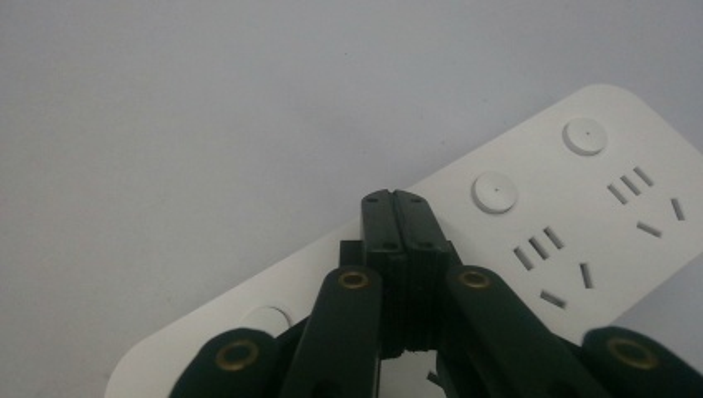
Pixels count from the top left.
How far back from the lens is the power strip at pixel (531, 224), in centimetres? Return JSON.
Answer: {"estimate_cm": 12}
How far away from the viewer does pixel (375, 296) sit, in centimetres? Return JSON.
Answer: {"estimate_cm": 7}
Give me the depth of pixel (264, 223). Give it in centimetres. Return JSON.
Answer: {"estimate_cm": 15}
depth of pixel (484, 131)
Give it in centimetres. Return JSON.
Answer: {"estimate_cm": 17}
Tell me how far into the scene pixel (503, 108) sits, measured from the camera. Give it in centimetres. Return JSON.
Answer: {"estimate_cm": 17}
